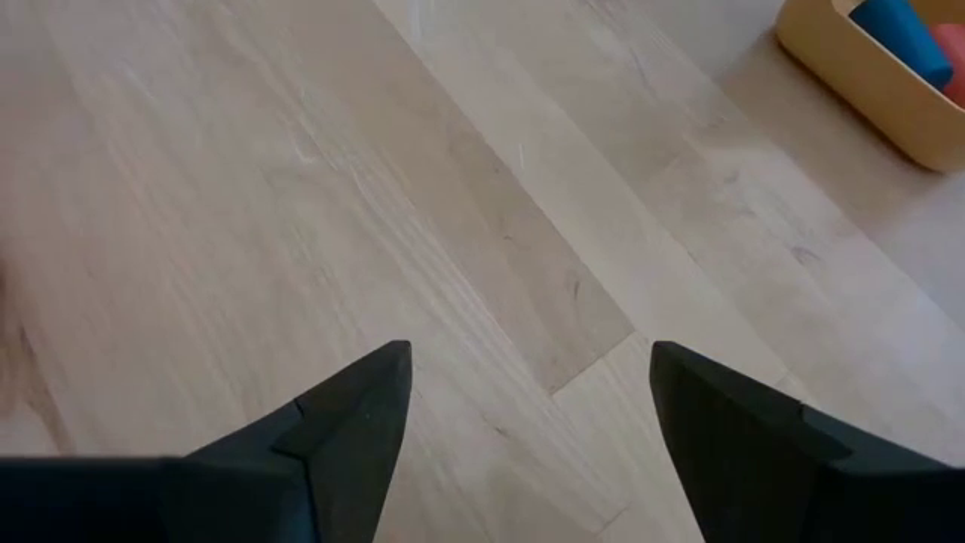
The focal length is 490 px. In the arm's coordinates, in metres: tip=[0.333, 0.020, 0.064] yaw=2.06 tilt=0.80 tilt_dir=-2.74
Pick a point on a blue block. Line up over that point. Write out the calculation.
Blue block: pixel (915, 52)
Where the gripper would land: (496, 412)
Offset right in the picture ≈ 0.229 m
Offset up in the picture ≈ 0.194 m
Picture right, in the arm's axes = (cos(yaw), sin(yaw)) = (cos(2.06), sin(2.06)) = (-0.470, 0.883)
Picture up, in the arm's axes = (-sin(yaw), cos(yaw)) = (-0.883, -0.470)
Move = offset right × picture right + offset up × picture up = 0.229 × (-0.470, 0.883) + 0.194 × (-0.883, -0.470) = (-0.279, 0.111) m
Target = tip + move = (0.333, 0.020) + (-0.279, 0.111) = (0.054, 0.131) m
Distance to move = √((-0.279)² + 0.111²) = 0.300 m
Lined up before the move (within 0.02 m)? 0.300 ≥ 0.02, so no
